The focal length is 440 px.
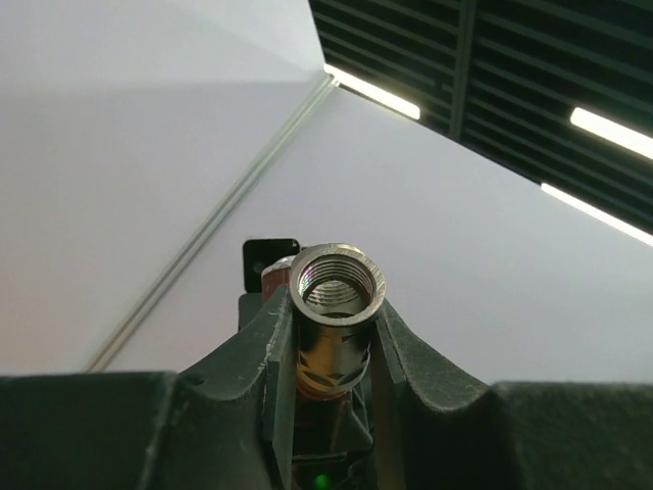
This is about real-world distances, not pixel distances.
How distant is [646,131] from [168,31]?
2.23 meters

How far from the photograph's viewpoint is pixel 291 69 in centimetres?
99.8

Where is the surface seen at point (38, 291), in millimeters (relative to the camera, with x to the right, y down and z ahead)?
(-491, 79, 760)

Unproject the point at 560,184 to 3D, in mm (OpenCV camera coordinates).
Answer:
(1477, -383, 2717)

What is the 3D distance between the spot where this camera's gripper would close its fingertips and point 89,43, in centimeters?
64.8

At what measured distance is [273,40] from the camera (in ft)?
2.97

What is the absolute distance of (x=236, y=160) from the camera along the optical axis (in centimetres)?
101.6

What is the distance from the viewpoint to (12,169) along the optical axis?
2.046 feet

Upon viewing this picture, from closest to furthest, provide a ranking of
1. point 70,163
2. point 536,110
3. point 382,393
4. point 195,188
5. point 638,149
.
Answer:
point 382,393 → point 70,163 → point 195,188 → point 638,149 → point 536,110

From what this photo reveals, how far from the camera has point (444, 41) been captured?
2388 millimetres

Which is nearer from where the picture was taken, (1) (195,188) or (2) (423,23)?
(1) (195,188)

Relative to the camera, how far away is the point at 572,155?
2.48 meters

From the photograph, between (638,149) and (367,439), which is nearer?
(367,439)

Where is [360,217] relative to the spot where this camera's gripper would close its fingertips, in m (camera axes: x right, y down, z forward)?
(0.073, -0.080, 0.833)

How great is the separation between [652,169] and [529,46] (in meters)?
0.90

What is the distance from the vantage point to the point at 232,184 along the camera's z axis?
1048 mm

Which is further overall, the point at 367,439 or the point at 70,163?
the point at 70,163

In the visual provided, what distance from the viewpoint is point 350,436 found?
0.670 feet

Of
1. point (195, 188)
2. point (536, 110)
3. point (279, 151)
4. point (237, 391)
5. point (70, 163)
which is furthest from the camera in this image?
point (536, 110)

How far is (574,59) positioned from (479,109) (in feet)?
2.19

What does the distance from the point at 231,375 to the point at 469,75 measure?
105.86 inches

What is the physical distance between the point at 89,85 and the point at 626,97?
7.206ft

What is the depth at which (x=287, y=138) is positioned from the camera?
1.07 m

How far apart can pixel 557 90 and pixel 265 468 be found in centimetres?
254.5

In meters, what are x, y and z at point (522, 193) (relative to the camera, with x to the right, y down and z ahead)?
(0.422, -0.110, 0.929)

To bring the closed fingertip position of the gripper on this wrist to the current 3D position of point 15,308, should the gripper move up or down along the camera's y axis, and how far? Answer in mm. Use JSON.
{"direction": "down", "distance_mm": 86}

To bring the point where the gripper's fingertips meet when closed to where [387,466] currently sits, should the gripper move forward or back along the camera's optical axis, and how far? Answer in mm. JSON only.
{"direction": "back", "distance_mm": 58}
